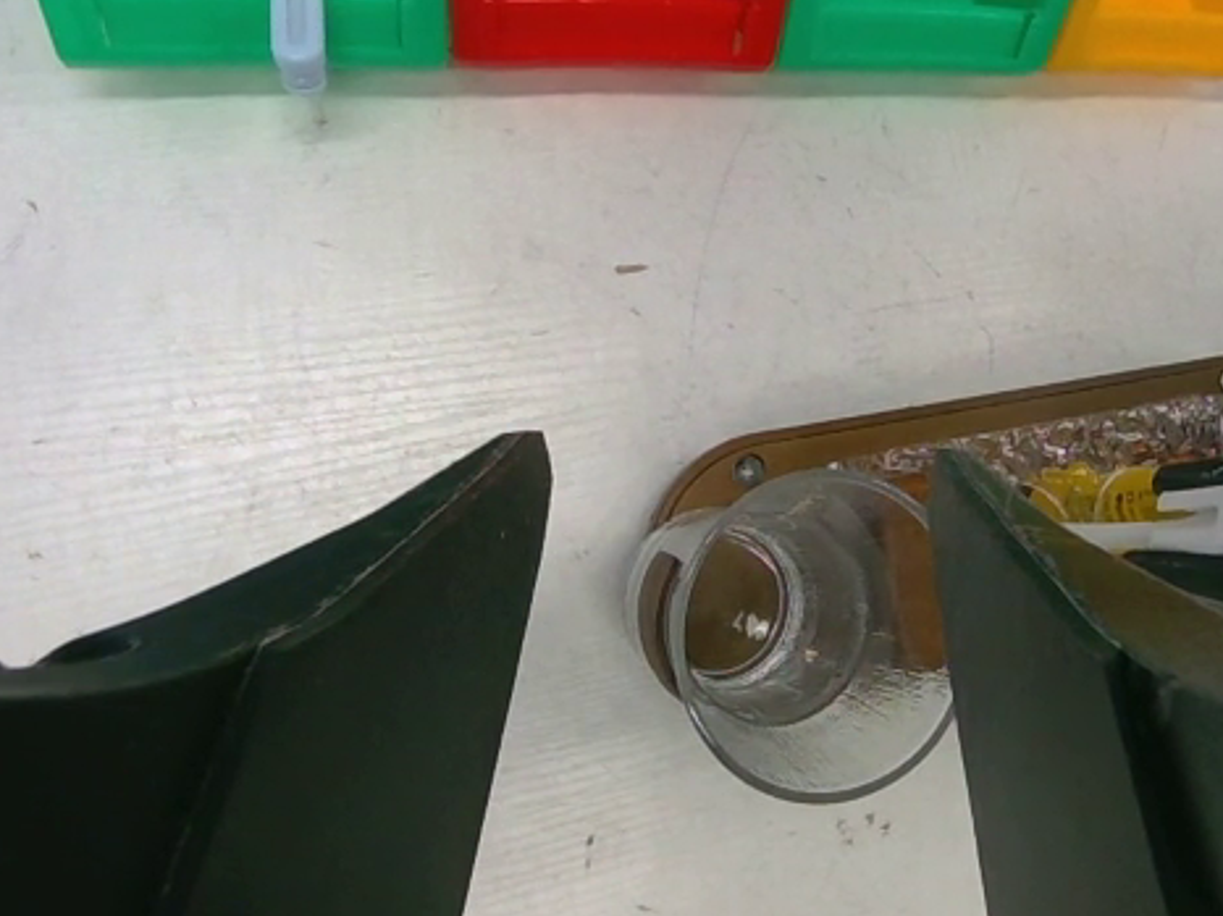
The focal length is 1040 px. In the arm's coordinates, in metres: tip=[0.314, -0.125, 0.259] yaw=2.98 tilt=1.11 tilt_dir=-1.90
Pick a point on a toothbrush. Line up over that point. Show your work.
Toothbrush: pixel (297, 11)
Spot straight below the gripper: (550, 515)
Offset right in the picture ≈ -0.093 m
Offset up in the picture ≈ 0.153 m
Picture right, in the arm's axes = (cos(yaw), sin(yaw)) = (cos(2.98), sin(2.98)) = (-0.987, 0.161)
Picture up, in the arm's axes = (-sin(yaw), cos(yaw)) = (-0.161, -0.987)
Move = offset right * picture right + offset up * picture up = -0.093 * (-0.987, 0.161) + 0.153 * (-0.161, -0.987) = (0.067, -0.166) m
New position = tip + move = (0.314, -0.125) + (0.067, -0.166) = (0.381, -0.291) m
Length of the move = sqrt(0.067^2 + (-0.166)^2) = 0.179 m
Already lined up (within 0.02 m)? 0.179 >= 0.02, so no
